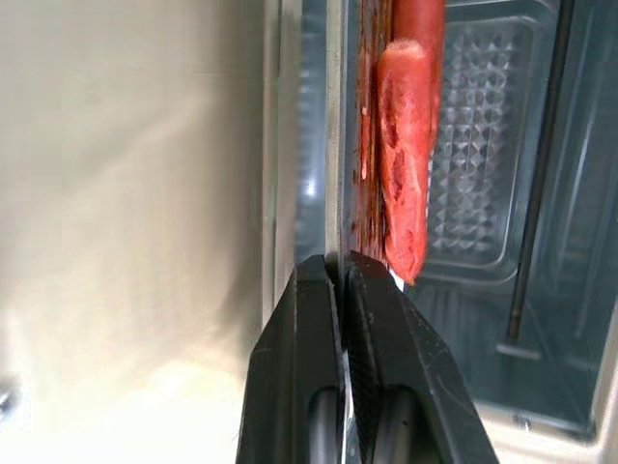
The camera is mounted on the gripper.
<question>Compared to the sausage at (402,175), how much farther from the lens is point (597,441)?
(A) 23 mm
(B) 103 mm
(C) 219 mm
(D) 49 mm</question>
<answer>D</answer>
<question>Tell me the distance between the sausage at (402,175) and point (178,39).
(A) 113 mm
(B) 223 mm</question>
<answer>A</answer>
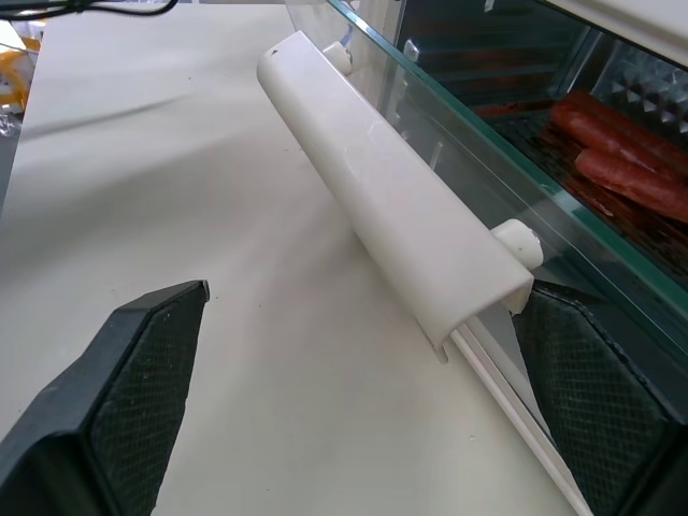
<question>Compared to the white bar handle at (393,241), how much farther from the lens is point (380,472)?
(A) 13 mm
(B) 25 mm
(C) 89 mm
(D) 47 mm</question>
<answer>C</answer>
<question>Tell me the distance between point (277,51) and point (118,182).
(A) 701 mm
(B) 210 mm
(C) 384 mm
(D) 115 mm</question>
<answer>B</answer>
